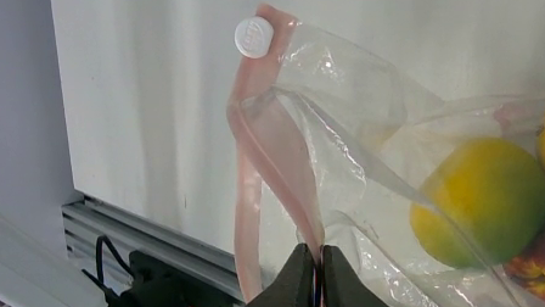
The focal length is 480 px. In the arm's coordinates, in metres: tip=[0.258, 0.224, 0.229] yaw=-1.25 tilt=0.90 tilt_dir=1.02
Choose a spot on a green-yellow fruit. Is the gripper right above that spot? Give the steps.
Green-yellow fruit: pixel (489, 185)
Where the gripper would land: (499, 174)
Error right in the image: about -0.003 m
Error up in the image: about -0.007 m
Image right, in the arm's axes = (cos(yaw), sin(yaw)) = (cos(-1.25), sin(-1.25)) = (0.315, -0.949)
Image up, in the arm's axes = (-sin(yaw), cos(yaw)) = (0.949, 0.315)
Move = error right * image right + error up * image up = -0.003 * (0.315, -0.949) + (-0.007) * (0.949, 0.315) = (-0.008, 0.001) m
Goal = tip + move = (0.258, 0.224) + (-0.008, 0.001) = (0.250, 0.225) m
Distance to move = sqrt((-0.008)^2 + 0.001^2) = 0.008 m
Lined up (within 0.02 m)? 0.008 < 0.02, so yes
